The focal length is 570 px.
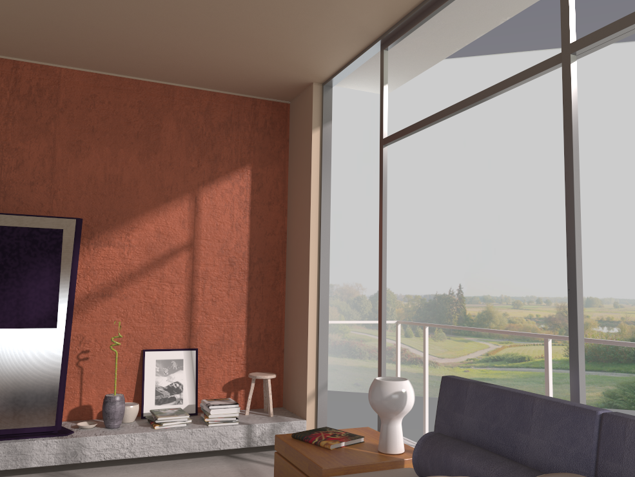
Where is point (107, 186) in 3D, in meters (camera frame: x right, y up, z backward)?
(-1.76, 0.43, -4.82)

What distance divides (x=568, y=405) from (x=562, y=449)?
0.14m

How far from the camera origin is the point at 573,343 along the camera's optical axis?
94.4 inches

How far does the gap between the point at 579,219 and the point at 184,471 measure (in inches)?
129

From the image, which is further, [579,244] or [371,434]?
[371,434]

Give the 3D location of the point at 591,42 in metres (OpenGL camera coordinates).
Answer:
(1.15, 0.82, -2.40)

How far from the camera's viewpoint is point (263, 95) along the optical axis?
17.7 ft

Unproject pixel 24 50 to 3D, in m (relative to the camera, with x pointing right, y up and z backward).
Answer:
(-2.29, 1.47, -4.47)

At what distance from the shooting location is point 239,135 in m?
5.32

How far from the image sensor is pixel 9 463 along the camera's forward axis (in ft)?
12.7

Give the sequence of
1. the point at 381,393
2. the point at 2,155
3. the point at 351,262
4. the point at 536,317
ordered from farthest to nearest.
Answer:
1. the point at 351,262
2. the point at 536,317
3. the point at 2,155
4. the point at 381,393

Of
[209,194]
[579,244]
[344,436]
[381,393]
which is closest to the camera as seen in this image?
[579,244]

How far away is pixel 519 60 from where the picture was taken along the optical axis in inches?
830

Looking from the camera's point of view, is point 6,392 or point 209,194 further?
point 209,194

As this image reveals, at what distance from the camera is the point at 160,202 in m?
4.98

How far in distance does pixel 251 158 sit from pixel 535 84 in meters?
18.4

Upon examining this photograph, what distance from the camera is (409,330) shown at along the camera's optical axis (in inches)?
836

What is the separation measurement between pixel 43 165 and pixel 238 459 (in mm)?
2828

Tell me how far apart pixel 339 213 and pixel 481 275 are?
5848 mm

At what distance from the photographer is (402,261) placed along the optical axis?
21.6m

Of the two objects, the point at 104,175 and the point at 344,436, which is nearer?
the point at 344,436

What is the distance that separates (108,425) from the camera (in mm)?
4315

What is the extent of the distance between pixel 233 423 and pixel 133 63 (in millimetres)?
3019
